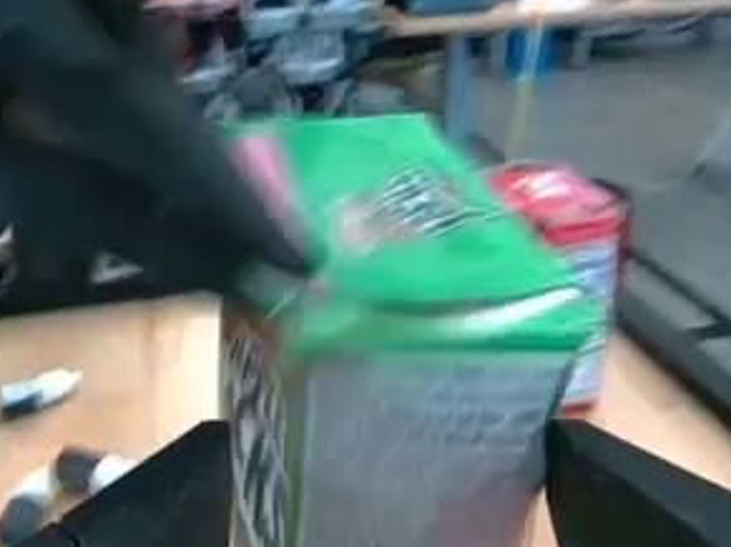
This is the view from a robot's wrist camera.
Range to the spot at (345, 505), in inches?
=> The camera is 4.0 inches from the spot at (345, 505).
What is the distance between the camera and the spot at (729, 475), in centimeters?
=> It's roughly 40.7 centimeters from the lens.
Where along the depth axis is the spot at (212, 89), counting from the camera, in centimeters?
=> The camera is 215.2 centimeters from the spot at (212, 89).
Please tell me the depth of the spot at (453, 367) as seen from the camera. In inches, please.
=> Depth: 3.7 inches.
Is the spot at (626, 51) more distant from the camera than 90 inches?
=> yes
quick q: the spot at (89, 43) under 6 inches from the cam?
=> yes
